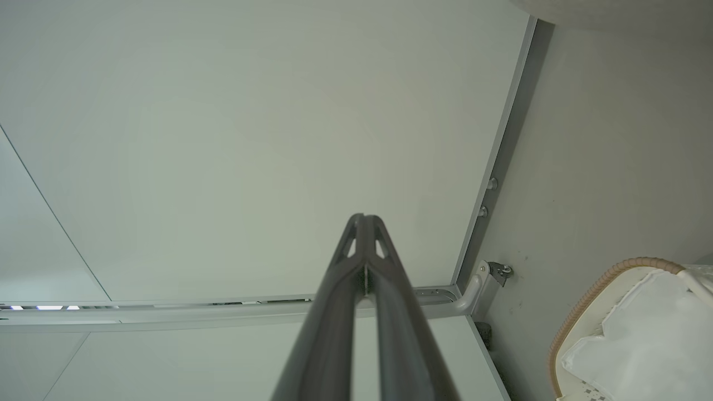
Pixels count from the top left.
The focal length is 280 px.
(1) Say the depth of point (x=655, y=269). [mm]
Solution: That's 293mm.
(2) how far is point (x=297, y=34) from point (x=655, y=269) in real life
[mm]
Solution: That's roughly 667mm.
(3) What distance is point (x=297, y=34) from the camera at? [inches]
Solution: Depth: 21.6in.
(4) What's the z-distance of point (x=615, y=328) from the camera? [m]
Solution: Somewhere near 0.374m.
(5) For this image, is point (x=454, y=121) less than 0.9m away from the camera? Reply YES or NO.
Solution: YES
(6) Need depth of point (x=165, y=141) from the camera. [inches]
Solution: Looks like 24.5in.
